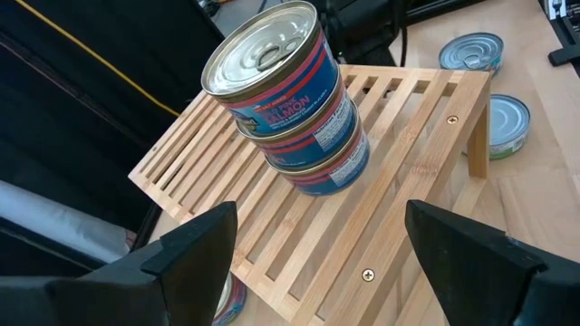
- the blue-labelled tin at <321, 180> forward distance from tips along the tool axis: 118 millimetres
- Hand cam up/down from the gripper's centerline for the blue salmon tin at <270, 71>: up
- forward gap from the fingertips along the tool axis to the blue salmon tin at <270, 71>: 76 millimetres
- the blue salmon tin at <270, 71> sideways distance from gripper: 23 millimetres left
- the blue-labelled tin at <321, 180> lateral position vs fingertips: 12 millimetres right
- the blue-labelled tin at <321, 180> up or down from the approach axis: down
